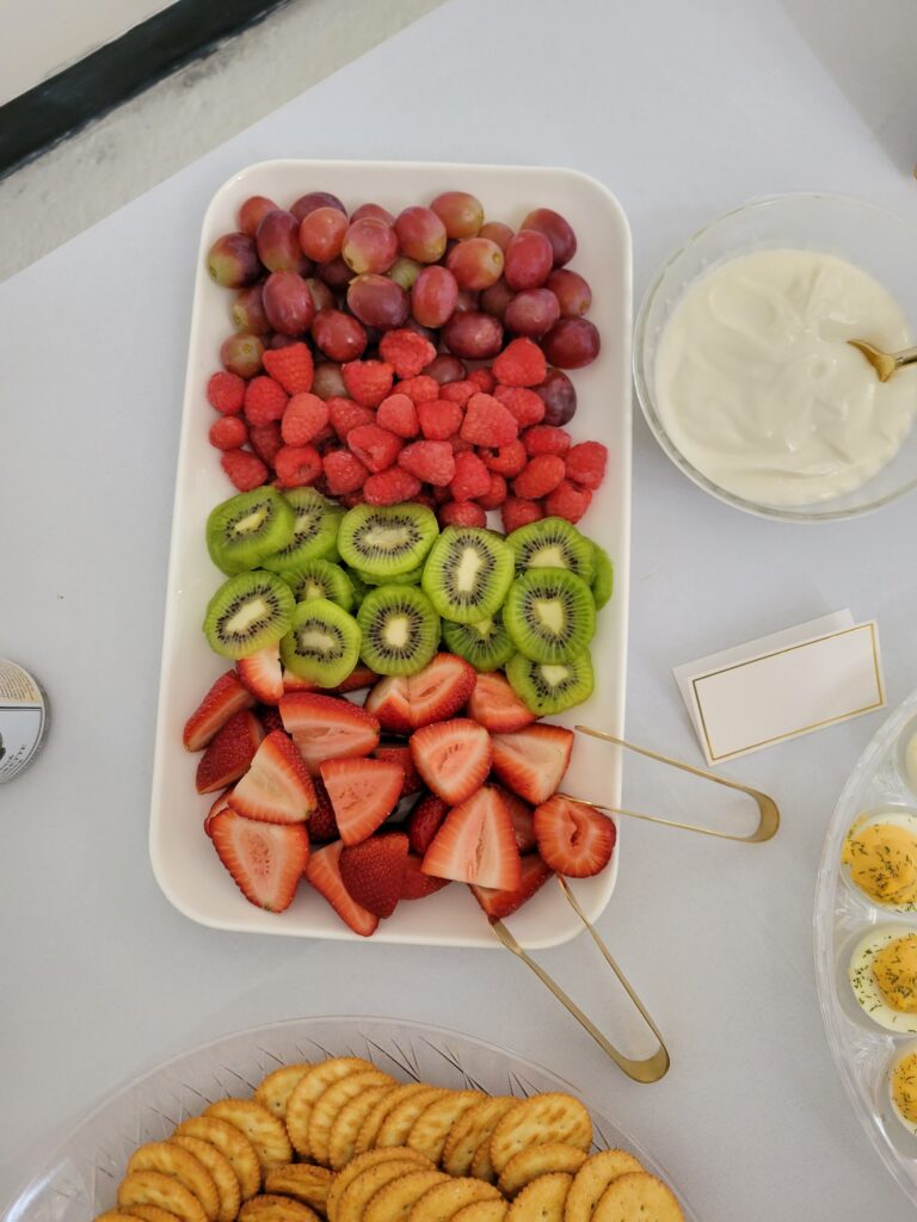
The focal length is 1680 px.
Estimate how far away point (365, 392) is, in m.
0.774
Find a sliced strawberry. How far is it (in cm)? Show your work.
Position in the image: (260, 857)
Endpoints: (217, 814), (295, 892)
Size in the image = sqrt((295 - 217)^2 + (892 - 814)^2) = 110 px
True size ≈ 5.0 cm
Depth = focal length * true size / size in the image = 1680 * 5.0 / 110 = 76.4 cm
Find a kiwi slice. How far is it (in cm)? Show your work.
Position in the image: (387, 538)
Endpoints: (338, 545), (438, 529)
Size in the image = sqrt((438 - 338)^2 + (545 - 529)^2) = 101 px
True size ≈ 4.7 cm
Depth = focal length * true size / size in the image = 1680 * 4.7 / 101 = 78.2 cm
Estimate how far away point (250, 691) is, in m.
0.776
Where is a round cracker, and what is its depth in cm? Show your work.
Position in the image: (541, 1125)
Endpoints: (491, 1142), (586, 1111)
Size in the image = sqrt((586 - 491)^2 + (1142 - 1111)^2) = 100 px
True size ≈ 4.4 cm
Depth = focal length * true size / size in the image = 1680 * 4.4 / 100 = 73.9 cm
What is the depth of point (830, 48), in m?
0.840
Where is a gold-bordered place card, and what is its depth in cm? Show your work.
Position in the image: (782, 684)
Endpoints: (693, 716), (878, 653)
Size in the image = sqrt((878 - 693)^2 + (716 - 653)^2) = 195 px
True size ≈ 9.2 cm
Depth = focal length * true size / size in the image = 1680 * 9.2 / 195 = 79.3 cm
